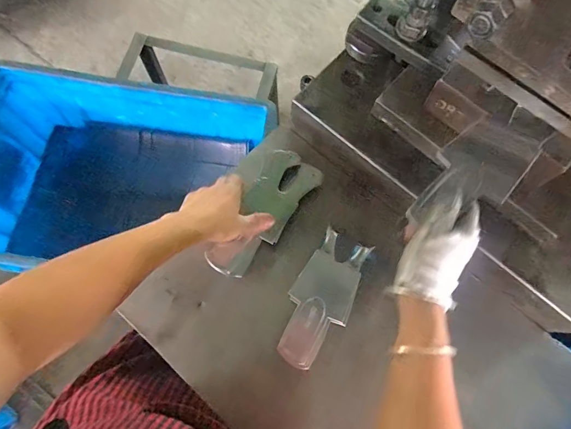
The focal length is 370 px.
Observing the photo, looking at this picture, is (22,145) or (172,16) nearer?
(22,145)

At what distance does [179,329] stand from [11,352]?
0.662ft

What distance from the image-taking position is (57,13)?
154.0 centimetres

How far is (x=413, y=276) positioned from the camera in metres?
0.321

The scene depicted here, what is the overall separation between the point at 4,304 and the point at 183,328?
0.734 ft

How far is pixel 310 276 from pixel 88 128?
527mm

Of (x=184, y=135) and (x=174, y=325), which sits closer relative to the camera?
(x=174, y=325)

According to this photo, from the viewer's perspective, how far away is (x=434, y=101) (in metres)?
0.434

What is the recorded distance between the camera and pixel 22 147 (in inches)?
26.06

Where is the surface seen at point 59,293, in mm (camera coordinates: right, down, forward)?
(-188, 66, 312)

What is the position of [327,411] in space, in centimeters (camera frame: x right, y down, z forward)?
(5.1, 23.7, 44.4)

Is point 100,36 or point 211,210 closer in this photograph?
point 211,210

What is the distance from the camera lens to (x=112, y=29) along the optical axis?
1.525m

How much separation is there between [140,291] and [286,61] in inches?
44.60

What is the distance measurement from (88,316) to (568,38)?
0.444 metres

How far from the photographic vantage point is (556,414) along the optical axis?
435 millimetres

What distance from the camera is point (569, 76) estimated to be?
0.905 ft

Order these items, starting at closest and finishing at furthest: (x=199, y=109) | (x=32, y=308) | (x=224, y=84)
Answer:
(x=32, y=308)
(x=199, y=109)
(x=224, y=84)

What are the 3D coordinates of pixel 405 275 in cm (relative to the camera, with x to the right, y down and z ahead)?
(10.8, 5.4, 33.0)

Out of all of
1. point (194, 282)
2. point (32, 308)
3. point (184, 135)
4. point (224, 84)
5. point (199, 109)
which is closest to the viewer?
point (32, 308)

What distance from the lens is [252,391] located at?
0.455 m

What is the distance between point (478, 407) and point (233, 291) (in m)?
0.334

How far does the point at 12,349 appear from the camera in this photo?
0.967 feet
